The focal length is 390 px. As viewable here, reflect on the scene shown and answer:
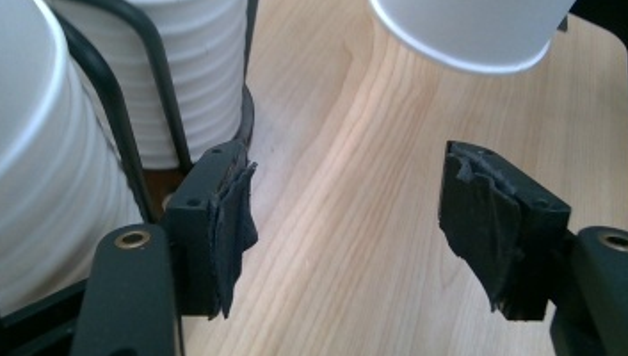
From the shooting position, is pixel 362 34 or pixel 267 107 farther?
pixel 362 34

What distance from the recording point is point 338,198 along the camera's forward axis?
0.245m

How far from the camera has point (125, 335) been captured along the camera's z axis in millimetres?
51

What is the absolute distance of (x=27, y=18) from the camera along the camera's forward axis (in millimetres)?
78

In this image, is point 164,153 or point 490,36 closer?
point 490,36

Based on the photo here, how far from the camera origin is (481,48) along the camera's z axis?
0.151 metres

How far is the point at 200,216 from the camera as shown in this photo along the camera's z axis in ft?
0.242

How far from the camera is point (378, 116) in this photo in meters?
0.284

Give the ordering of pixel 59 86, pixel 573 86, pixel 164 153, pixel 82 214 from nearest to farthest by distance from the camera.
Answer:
pixel 59 86 < pixel 82 214 < pixel 164 153 < pixel 573 86

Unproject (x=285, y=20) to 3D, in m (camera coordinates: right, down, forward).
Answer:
(-0.024, -0.130, 0.314)

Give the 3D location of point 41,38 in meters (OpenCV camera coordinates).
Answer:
(-0.060, -0.031, 0.083)

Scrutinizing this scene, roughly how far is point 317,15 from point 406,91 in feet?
0.335

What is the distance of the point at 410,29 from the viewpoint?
0.158m

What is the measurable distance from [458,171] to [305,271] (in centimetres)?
13.8

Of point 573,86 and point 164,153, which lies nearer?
point 164,153

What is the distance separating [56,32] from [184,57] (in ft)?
0.209

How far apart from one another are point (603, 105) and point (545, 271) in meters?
0.352

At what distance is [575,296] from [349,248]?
164 mm

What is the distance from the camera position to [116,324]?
0.052 m

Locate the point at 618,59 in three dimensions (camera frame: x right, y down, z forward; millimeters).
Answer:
(305, -119, 384)

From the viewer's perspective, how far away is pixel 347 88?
11.48 inches

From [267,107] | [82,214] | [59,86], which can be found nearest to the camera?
[59,86]

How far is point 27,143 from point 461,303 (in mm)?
224
